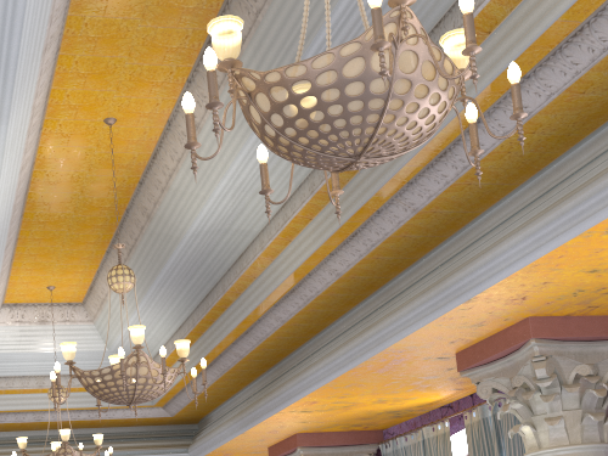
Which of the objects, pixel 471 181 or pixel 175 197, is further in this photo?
pixel 175 197

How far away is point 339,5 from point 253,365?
5.45 m

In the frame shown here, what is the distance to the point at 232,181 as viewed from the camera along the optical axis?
7718 mm

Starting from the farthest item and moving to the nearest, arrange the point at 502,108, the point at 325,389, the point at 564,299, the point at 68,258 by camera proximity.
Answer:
1. the point at 68,258
2. the point at 325,389
3. the point at 564,299
4. the point at 502,108

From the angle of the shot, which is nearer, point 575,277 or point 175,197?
point 575,277

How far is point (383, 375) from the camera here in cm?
884

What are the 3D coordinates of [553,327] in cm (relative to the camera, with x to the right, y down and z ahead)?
(171, 70, 742)

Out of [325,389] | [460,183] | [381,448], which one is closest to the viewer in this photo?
[460,183]

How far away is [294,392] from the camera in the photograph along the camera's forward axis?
9509mm

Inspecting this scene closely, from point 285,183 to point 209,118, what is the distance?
0.69 meters

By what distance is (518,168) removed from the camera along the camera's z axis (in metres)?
6.32

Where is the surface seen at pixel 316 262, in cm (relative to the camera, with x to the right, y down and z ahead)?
(9, 26, 787)

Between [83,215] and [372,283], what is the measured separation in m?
2.76

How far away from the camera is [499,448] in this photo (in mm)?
9456

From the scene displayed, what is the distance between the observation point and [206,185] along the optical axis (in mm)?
7875

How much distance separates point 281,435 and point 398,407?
1.69m

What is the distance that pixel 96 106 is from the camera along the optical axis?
745 centimetres

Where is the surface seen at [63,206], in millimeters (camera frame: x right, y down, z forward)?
(-2064, -195, 9046)

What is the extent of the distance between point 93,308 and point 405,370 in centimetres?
428

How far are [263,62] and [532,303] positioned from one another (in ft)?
7.63

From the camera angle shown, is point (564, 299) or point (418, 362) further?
point (418, 362)

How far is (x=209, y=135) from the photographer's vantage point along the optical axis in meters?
7.43

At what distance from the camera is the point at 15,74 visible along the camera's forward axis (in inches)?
232
